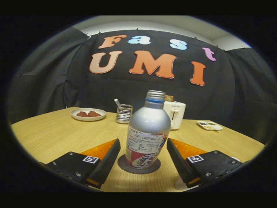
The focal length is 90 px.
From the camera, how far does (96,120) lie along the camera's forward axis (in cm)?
44.8

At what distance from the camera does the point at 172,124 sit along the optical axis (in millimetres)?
415

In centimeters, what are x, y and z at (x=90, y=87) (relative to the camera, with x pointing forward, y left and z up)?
(79.2, 44.2, 18.1)

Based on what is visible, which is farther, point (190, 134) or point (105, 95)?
point (105, 95)

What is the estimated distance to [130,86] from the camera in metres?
0.749

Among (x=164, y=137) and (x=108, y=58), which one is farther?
(x=108, y=58)

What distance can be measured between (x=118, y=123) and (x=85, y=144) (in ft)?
0.772

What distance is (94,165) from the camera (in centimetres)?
6.3

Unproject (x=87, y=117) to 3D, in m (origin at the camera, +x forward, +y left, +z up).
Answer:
(0.420, 0.253, -0.074)

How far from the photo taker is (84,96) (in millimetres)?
817

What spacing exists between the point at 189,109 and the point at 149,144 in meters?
0.714

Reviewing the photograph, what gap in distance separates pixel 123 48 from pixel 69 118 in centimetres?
76.9

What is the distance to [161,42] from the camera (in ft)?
2.189

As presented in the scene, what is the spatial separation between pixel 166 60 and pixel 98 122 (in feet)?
2.365

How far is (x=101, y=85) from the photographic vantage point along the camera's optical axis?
77.7 cm

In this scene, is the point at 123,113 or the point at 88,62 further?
the point at 88,62

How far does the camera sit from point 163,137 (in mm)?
134

